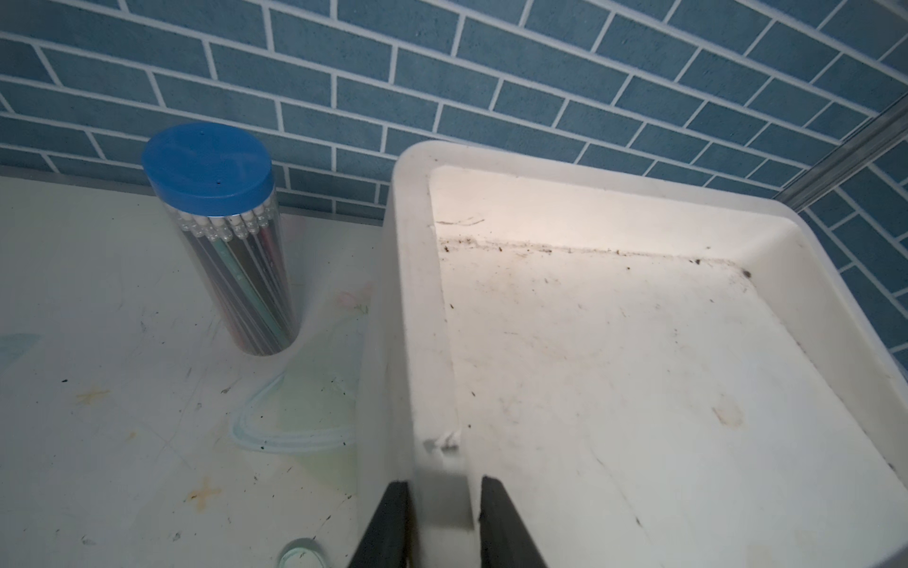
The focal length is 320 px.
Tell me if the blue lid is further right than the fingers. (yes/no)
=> no
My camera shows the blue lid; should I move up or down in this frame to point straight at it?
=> up
